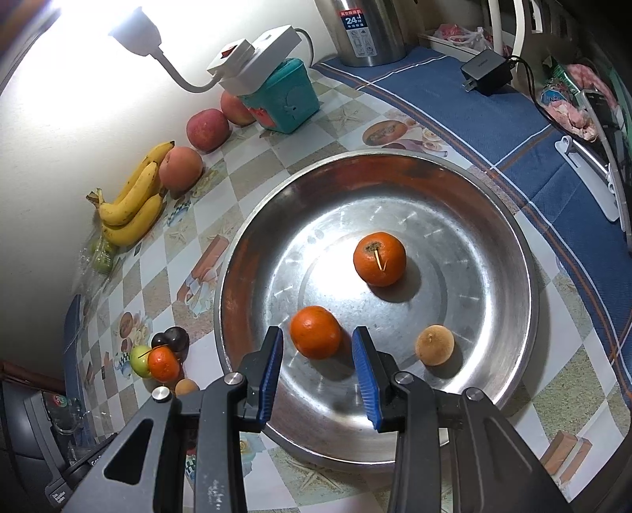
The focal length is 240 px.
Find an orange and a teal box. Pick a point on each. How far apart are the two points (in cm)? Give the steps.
Orange: at (315, 332), depth ≈ 14.7 cm
Teal box: at (284, 98), depth ≈ 23.3 cm
Gap in the image plane ≈ 24.6 cm
Depth gap = 23.3 - 14.7 = 8.6 cm
Straight-line distance = √(gap in the image plane² + depth gap²) = √(24.6² + 8.6²) = 26.1 cm
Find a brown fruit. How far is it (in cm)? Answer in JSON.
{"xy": [434, 344], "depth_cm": 12.8}
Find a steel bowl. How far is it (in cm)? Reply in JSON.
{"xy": [493, 276], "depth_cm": 13.7}
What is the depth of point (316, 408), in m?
0.156
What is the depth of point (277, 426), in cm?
13.6
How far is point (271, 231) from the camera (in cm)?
20.8
